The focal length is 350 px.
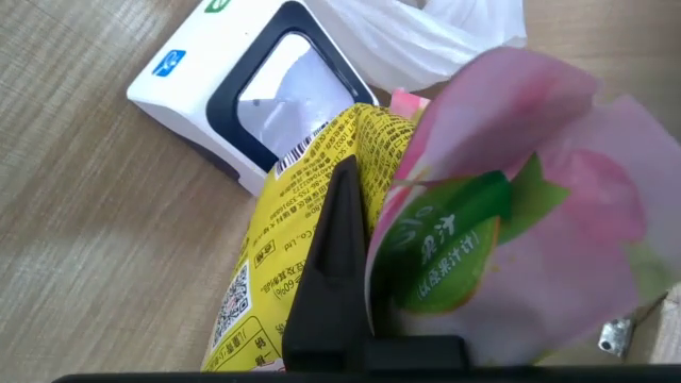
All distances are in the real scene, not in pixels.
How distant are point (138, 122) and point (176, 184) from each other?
0.128 feet

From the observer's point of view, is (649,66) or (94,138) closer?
(94,138)

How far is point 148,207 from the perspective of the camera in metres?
0.188

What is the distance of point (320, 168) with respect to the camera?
0.432 feet

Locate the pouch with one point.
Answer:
(500, 192)

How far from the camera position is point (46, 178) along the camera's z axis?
15.1cm

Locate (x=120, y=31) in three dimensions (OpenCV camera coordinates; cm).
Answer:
(-10.0, -7.3, 15.7)

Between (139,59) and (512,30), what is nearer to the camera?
(139,59)

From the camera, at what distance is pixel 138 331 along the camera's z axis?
7.95 inches

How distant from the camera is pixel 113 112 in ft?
0.538

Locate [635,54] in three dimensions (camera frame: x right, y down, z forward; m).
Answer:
(0.281, -0.129, 0.328)

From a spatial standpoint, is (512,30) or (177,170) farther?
(512,30)

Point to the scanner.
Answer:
[266,96]

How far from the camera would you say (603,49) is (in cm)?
34.6

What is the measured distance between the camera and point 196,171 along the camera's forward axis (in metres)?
0.203

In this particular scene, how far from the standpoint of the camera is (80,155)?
0.158 m

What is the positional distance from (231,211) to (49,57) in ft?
0.395

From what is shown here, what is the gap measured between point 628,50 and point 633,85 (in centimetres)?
4.1

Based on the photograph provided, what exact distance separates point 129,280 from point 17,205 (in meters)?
0.065
